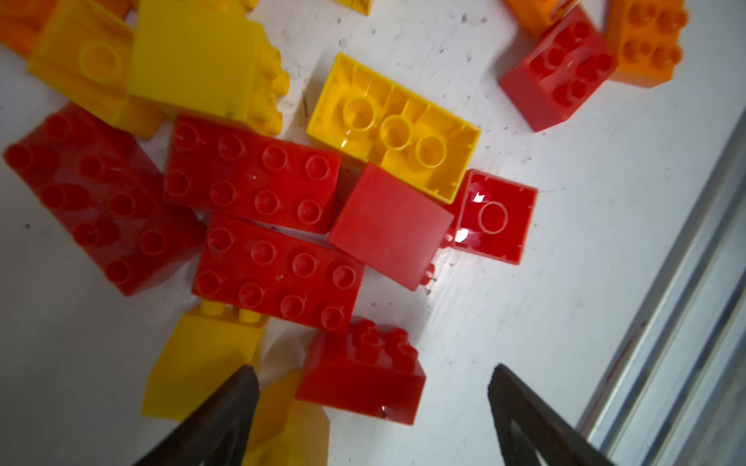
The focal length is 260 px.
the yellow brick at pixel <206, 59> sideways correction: Left by 5.5 centimeters
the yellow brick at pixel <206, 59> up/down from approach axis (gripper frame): Up by 9.6 centimeters
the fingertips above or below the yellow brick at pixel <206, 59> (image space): Below
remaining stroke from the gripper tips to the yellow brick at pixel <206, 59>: 3.9 centimeters
